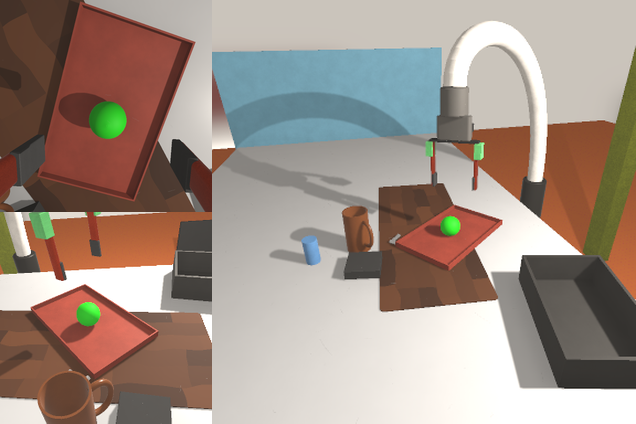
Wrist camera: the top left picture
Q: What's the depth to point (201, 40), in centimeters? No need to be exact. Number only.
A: 26
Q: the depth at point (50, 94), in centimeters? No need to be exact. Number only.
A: 29
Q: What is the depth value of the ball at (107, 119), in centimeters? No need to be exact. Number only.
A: 23
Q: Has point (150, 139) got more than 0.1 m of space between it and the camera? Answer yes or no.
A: yes
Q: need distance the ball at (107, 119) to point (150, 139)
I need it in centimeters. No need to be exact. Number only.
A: 10
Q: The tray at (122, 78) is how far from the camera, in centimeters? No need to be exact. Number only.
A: 27
